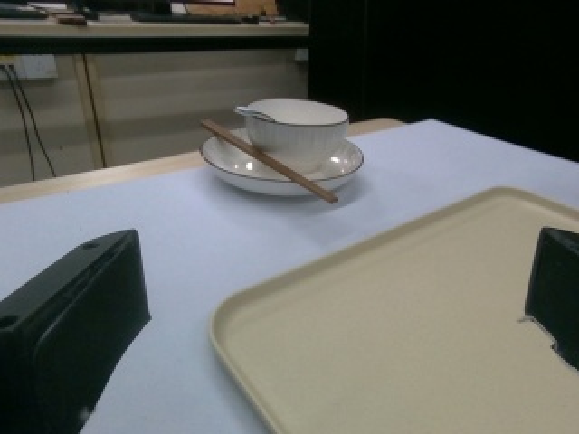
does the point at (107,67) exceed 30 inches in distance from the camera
Yes.

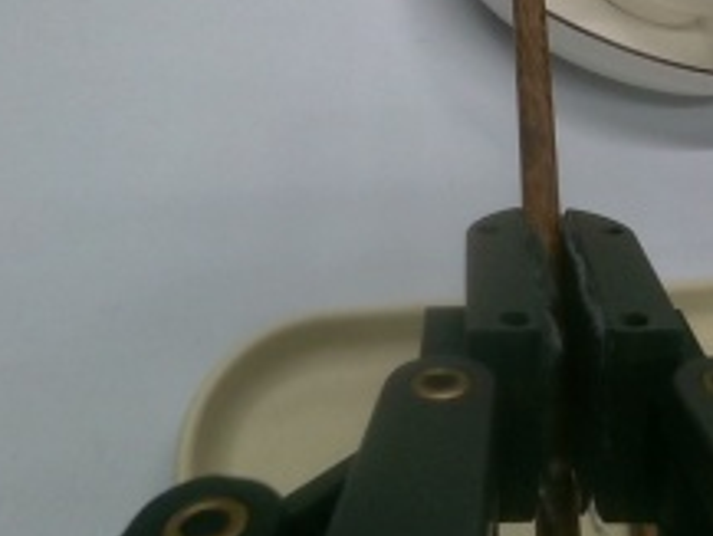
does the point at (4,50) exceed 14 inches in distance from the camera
No.

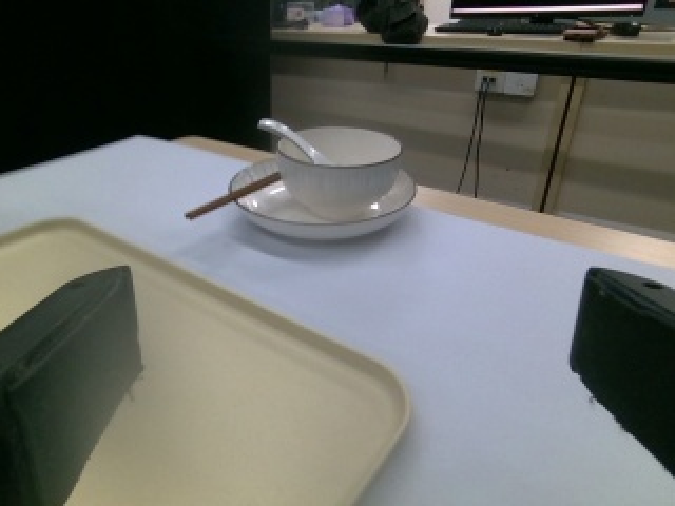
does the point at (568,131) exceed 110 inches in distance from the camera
No.

